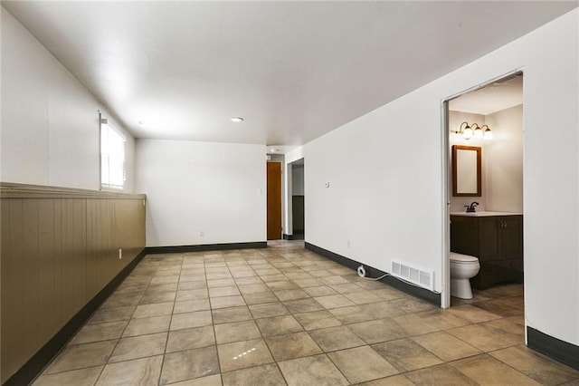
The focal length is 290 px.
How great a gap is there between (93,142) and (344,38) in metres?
2.90

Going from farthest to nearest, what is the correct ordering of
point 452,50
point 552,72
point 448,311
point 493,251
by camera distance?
point 493,251, point 448,311, point 452,50, point 552,72

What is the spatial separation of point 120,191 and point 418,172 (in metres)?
4.24

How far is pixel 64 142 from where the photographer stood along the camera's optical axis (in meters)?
2.52

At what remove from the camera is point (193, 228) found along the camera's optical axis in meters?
5.89

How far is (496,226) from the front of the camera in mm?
3510

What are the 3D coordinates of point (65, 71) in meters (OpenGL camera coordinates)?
(-2.00, 1.09, -2.57)

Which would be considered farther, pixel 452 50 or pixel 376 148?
pixel 376 148

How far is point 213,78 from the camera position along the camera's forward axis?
2.79 m

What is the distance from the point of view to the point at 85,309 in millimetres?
2521

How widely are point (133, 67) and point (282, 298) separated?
2.66 m

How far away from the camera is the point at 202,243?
5.94 meters

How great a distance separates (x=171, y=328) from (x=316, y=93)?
2.72 meters

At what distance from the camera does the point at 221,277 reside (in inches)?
156

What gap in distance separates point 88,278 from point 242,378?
5.90 feet

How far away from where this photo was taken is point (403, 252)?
329 centimetres

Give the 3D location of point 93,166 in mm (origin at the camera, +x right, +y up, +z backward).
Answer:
(-2171, 296, -3197)

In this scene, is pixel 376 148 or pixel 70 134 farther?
pixel 376 148

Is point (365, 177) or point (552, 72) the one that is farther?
point (365, 177)

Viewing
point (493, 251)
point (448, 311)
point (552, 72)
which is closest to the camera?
point (552, 72)

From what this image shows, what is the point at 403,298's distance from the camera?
3100mm

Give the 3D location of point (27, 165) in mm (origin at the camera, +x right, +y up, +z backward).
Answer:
(-1768, 186, -1947)

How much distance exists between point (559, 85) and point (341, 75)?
1.59m
